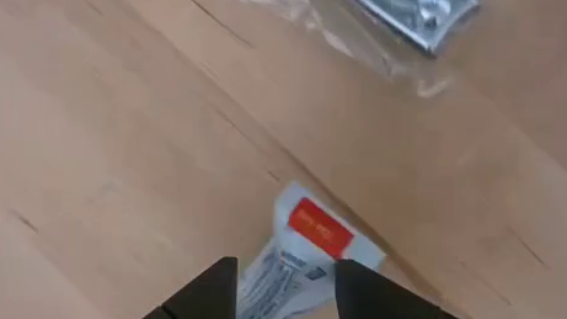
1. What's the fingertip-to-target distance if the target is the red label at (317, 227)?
0.014 m
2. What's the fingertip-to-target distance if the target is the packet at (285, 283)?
0.005 m
